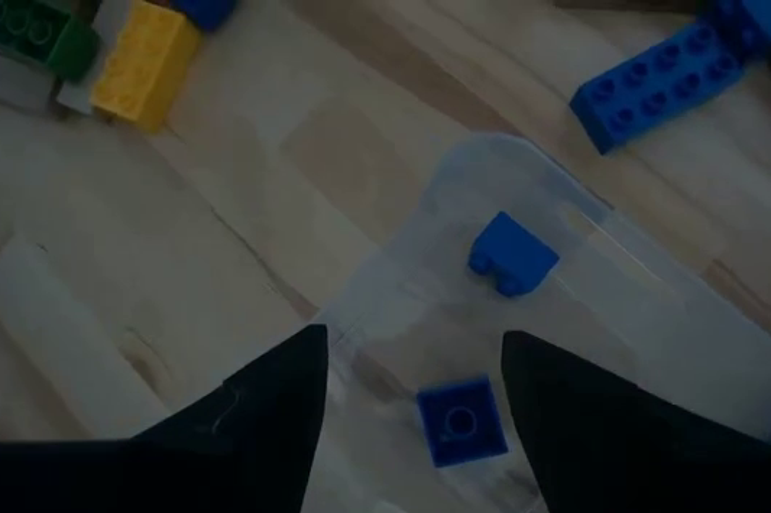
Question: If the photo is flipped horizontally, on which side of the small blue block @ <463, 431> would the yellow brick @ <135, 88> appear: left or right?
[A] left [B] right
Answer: [B]

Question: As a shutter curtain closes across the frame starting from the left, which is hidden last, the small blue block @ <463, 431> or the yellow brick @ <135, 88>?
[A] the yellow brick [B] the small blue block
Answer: [B]

